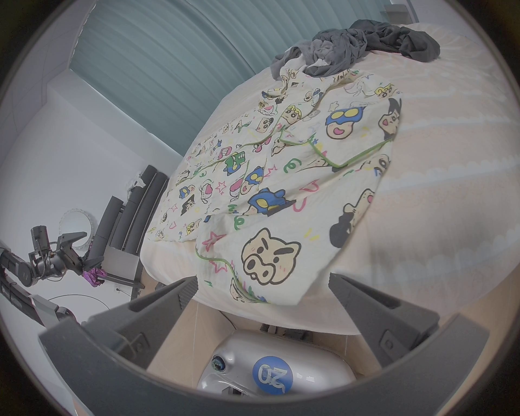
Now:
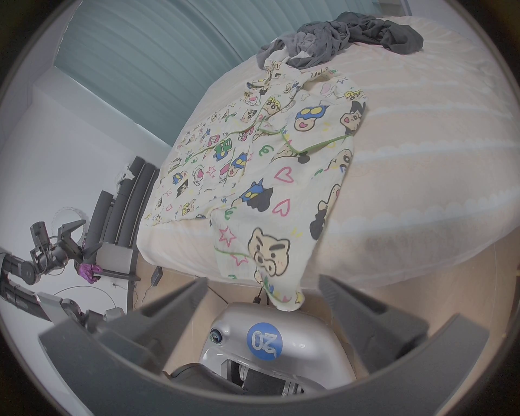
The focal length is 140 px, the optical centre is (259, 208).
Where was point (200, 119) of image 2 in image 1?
[212, 129]
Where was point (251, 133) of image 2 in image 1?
[268, 143]
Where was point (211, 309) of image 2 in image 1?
[214, 328]
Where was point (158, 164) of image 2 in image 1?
[169, 174]
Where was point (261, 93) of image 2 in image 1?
[277, 102]
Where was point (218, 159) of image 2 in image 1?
[229, 174]
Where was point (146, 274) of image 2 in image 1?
[150, 284]
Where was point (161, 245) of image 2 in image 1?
[162, 265]
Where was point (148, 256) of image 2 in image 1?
[149, 271]
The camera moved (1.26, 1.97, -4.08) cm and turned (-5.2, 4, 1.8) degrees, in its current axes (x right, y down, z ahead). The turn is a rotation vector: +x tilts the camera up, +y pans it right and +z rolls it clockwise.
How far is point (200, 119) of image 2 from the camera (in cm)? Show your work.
Match in image 1: (212, 129)
Lens distortion: too large to triangulate
Depth by eye ≈ 57.0 cm
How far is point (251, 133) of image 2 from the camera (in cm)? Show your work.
Match in image 1: (268, 143)
Lens distortion: too large to triangulate
Depth by eye ≈ 26.2 cm
